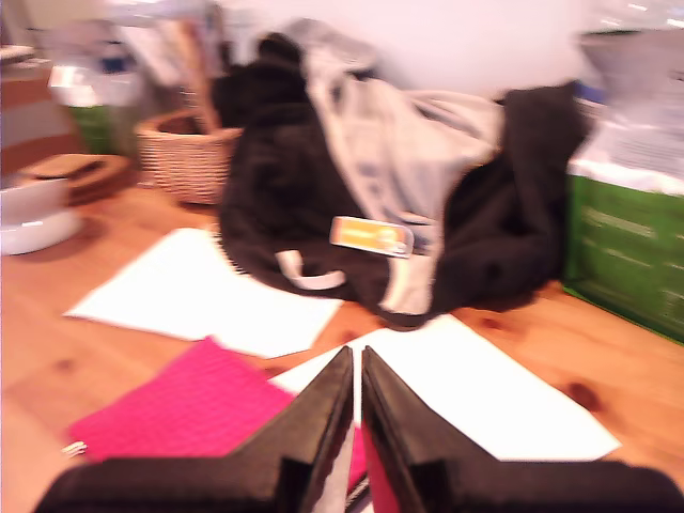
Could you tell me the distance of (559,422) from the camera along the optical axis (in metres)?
0.365

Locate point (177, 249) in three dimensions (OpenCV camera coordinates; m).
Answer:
(-0.233, -0.013, 0.661)

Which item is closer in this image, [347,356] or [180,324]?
[347,356]

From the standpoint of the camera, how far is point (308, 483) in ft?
0.229

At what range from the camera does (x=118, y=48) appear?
942 mm

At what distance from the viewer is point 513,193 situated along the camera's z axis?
0.484 metres

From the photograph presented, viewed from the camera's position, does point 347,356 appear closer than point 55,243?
Yes

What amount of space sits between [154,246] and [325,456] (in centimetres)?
65.6

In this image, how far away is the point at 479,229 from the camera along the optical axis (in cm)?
47.7

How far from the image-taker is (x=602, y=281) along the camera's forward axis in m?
0.457

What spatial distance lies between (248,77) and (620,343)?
0.622 meters

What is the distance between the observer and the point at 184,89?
3.223ft

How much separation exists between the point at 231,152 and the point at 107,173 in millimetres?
367

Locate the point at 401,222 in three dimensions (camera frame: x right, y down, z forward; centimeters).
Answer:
(6.1, -4.3, 56.4)

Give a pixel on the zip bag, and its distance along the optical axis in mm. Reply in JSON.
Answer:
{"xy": [183, 406], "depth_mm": 367}

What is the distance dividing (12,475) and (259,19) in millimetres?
769

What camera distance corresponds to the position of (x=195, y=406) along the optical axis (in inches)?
14.41

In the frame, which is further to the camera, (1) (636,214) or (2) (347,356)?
(1) (636,214)
